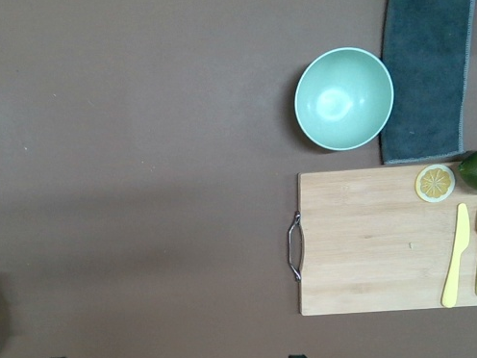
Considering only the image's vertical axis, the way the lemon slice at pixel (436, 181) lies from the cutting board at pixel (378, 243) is up.
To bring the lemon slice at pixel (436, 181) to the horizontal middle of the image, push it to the left.
